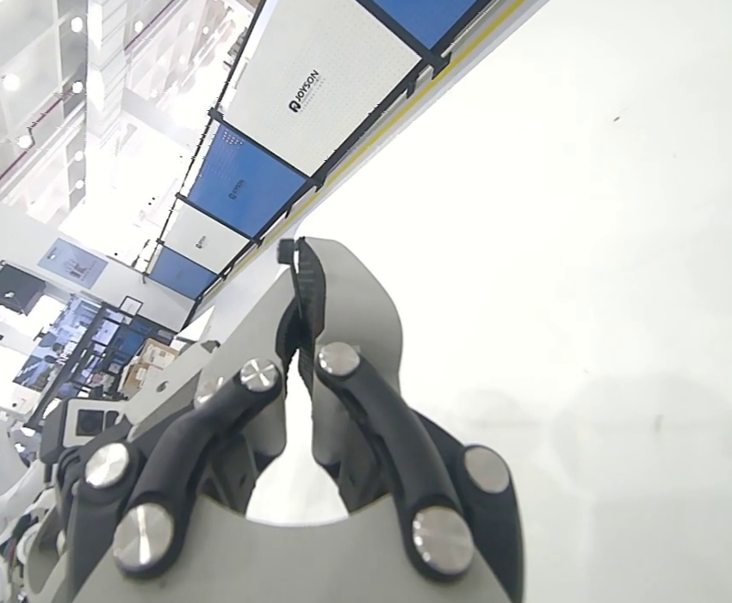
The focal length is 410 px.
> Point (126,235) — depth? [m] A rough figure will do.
5.7
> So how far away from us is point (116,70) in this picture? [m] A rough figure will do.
5.5
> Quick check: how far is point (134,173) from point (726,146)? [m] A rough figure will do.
7.2
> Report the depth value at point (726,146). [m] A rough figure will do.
0.2
